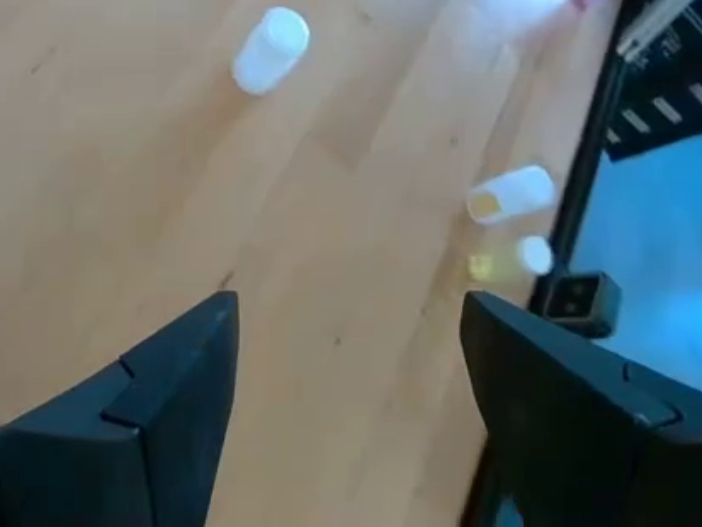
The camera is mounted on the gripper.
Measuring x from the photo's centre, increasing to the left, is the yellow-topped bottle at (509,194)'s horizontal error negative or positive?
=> Negative.
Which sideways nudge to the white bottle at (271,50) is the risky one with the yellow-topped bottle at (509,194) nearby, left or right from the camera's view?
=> Right.
